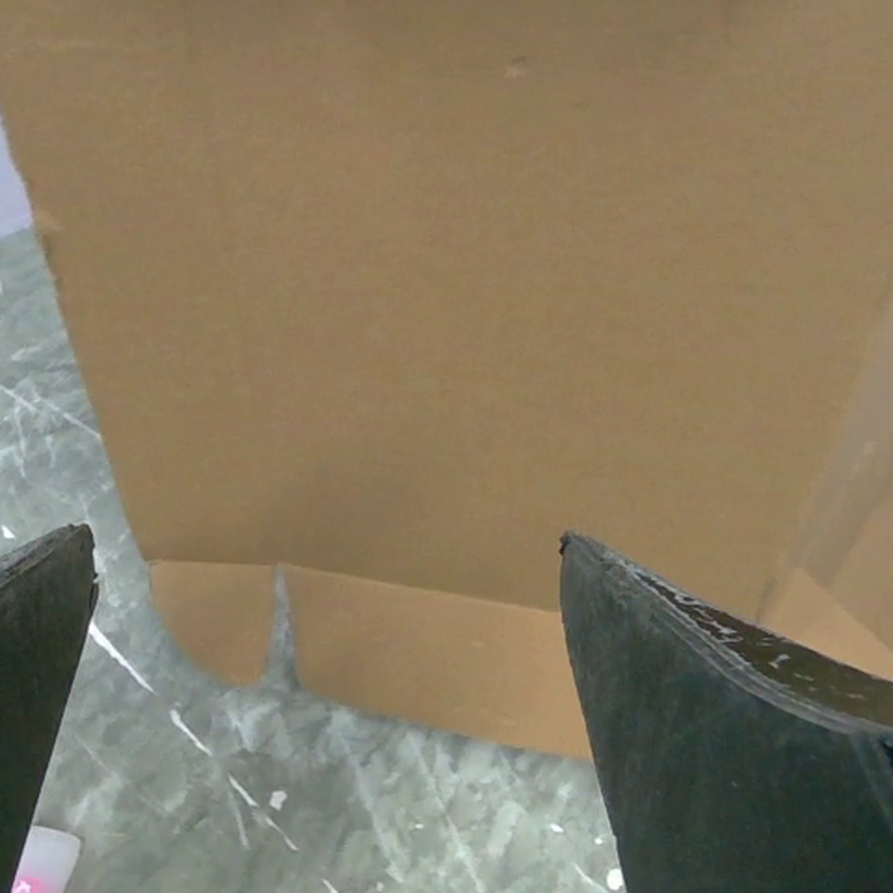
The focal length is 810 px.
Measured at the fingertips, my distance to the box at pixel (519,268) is 0.102 metres.
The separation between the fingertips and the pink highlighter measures 0.241 metres.
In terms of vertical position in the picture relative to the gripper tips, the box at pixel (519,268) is further up.
